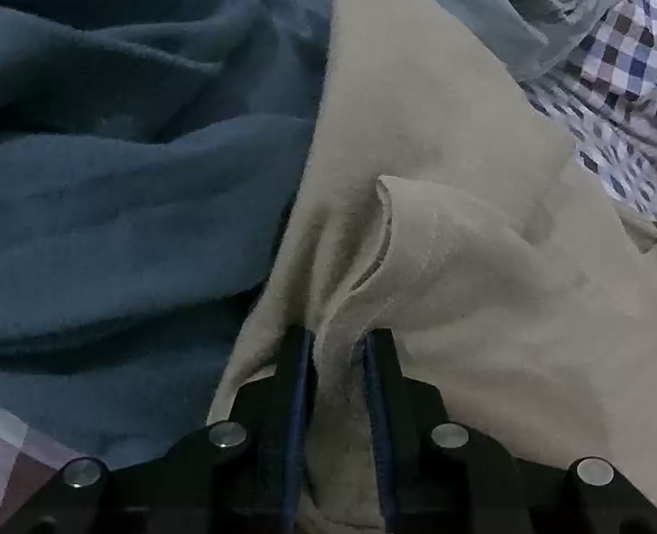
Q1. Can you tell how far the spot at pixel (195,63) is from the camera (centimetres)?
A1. About 9.5 cm.

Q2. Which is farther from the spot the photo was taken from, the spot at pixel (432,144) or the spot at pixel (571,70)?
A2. The spot at pixel (571,70).

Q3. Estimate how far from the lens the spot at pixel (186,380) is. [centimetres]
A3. About 10.0 cm.

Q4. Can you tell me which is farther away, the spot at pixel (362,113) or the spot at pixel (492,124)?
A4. The spot at pixel (492,124).

